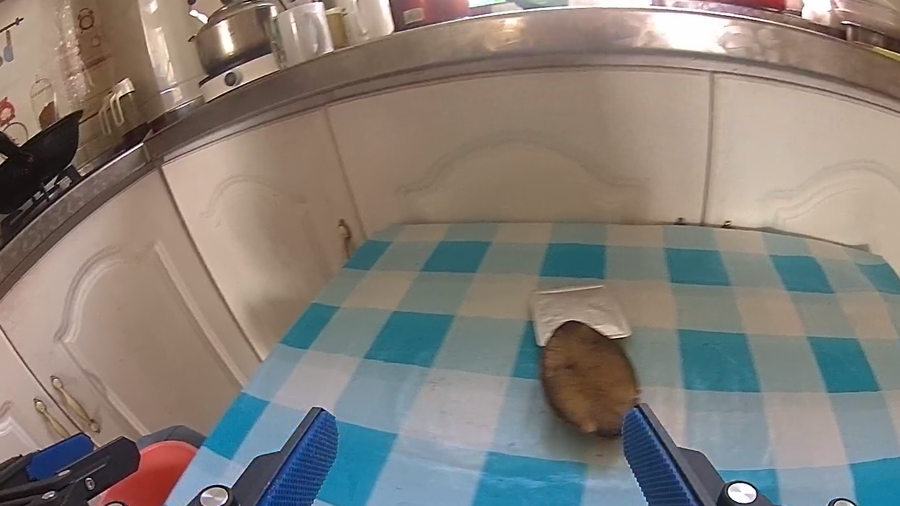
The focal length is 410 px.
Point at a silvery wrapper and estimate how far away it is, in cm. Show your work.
Location: (592, 305)
Endpoints: (533, 319), (621, 309)
Span in the image = √((621 - 533)² + (319 - 309)²) = 89 px
Physical span ≈ 6.5 cm
Distance from the camera = focal length · physical span / span in the image = 410 · 6.5 / 89 = 29.9 cm
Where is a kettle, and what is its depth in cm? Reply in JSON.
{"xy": [234, 35], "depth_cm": 56.5}
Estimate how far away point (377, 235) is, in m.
0.45
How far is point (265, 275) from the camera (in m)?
0.62
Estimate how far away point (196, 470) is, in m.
0.22
